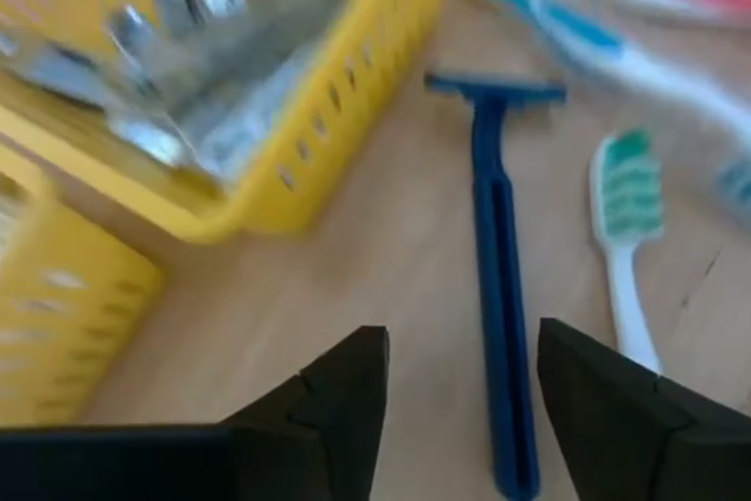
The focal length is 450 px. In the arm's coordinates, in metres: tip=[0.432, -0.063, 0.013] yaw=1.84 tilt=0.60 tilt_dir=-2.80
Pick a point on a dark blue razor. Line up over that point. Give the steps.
Dark blue razor: at (501, 265)
Spot straight below the gripper: (458, 339)
Error right in the picture ≈ 0.012 m
Error up in the picture ≈ 0.022 m
Picture right, in the arm's axes = (cos(yaw), sin(yaw)) = (cos(1.84), sin(1.84)) = (-0.266, 0.964)
Picture up, in the arm's axes = (-sin(yaw), cos(yaw)) = (-0.964, -0.266)
Move = error right × picture right + error up × picture up = 0.012 × (-0.266, 0.964) + 0.022 × (-0.964, -0.266) = (-0.024, 0.006) m
Goal = tip + move = (0.432, -0.063) + (-0.024, 0.006) = (0.408, -0.057) m
Distance to move = √((-0.024)² + 0.006²) = 0.025 m
Lined up before the move (within 0.02 m)? 0.025 ≥ 0.02, so no
